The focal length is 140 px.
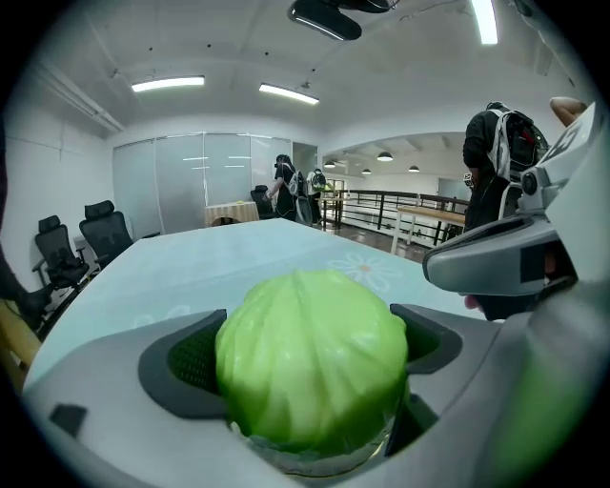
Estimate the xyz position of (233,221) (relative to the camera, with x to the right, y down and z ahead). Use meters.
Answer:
(-1.366, -0.384, 2.497)

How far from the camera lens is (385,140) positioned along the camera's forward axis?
8.029 ft

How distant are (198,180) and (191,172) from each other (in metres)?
0.24

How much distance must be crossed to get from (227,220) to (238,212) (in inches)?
14.30

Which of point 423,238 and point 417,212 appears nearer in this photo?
point 417,212

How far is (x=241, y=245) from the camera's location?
1.465ft

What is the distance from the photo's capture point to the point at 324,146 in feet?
12.50

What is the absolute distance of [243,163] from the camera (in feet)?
9.46

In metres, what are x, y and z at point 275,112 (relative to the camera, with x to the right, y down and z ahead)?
(-0.762, -3.234, 2.840)

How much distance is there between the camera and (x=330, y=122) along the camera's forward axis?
3.38m

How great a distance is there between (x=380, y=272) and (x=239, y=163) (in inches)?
139.75

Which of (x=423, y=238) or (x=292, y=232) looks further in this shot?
(x=423, y=238)

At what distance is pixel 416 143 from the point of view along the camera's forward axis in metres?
2.24

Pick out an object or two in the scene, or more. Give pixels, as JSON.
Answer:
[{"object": "cabbage", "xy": [311, 368]}]

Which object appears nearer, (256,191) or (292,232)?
(292,232)

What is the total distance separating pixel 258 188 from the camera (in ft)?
10.10

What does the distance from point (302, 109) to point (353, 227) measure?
11.700ft

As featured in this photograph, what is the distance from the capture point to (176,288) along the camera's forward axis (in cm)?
21.9
